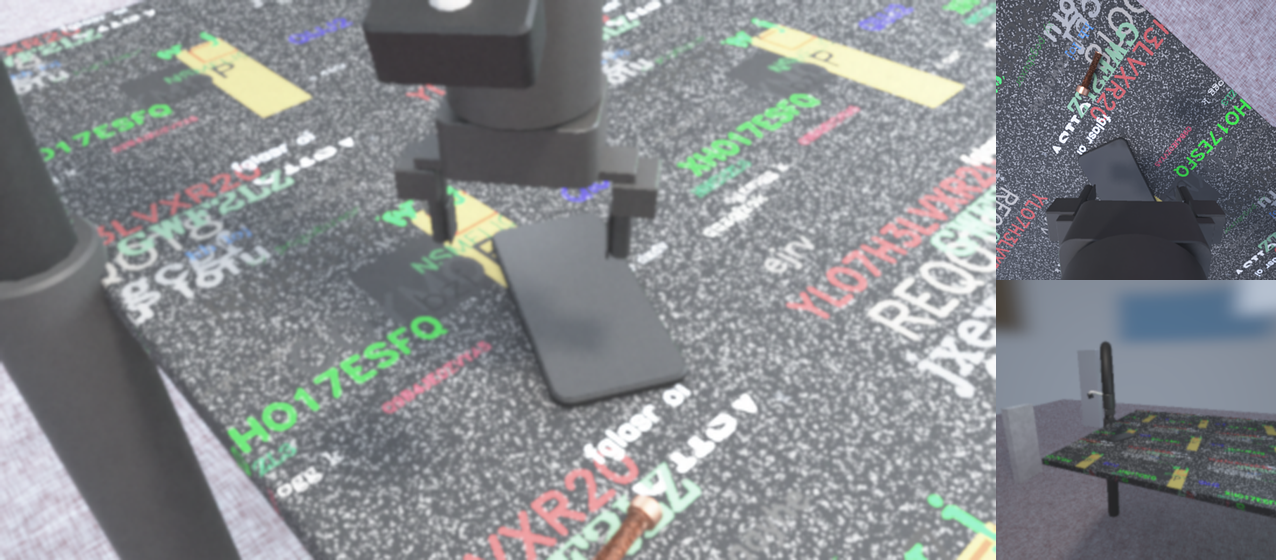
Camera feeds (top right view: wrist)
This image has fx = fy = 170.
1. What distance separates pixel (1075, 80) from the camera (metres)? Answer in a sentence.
From the lens, pixel (1075, 80) is about 0.212 m away.
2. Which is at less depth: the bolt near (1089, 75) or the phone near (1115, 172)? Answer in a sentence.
From the camera's viewpoint, the closer of the bolt near (1089, 75) and the phone near (1115, 172) is the bolt.
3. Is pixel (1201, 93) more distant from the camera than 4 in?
yes
